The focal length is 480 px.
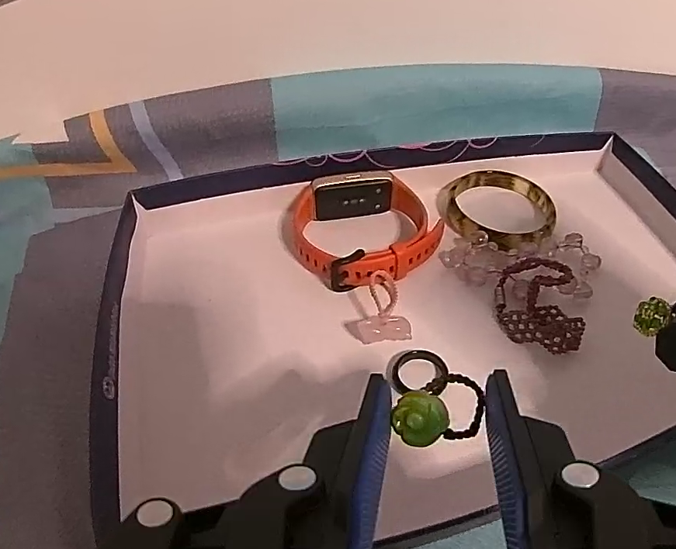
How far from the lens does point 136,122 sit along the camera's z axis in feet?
0.907

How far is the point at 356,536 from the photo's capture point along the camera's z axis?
0.239ft

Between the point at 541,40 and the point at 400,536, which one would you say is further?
the point at 541,40

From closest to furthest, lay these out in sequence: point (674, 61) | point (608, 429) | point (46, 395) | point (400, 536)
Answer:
point (400, 536) < point (608, 429) < point (46, 395) < point (674, 61)

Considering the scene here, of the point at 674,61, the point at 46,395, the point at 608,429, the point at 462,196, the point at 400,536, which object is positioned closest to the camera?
the point at 400,536

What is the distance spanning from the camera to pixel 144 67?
0.272 m

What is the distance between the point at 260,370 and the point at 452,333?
8.3 centimetres

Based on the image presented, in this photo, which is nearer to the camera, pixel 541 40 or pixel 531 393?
pixel 531 393

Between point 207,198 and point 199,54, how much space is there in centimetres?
10.5

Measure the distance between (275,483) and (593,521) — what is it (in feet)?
0.182

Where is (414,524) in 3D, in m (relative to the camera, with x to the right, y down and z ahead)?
(0.023, 0.086, 0.146)

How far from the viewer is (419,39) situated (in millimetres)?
294

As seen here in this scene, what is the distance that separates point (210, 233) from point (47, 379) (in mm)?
115

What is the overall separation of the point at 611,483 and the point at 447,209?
195 mm

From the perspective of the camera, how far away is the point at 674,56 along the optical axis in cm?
32.4

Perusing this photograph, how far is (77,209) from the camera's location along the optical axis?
0.295 metres

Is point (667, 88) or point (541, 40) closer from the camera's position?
point (541, 40)

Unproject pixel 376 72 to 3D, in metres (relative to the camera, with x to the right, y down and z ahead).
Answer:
(0.021, -0.135, 0.299)

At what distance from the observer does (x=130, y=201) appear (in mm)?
230

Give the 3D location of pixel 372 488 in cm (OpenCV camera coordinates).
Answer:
(0.5, 4.3, 8.9)

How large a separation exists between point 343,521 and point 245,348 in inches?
5.18

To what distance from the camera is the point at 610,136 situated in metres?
0.267

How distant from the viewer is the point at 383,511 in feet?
0.495
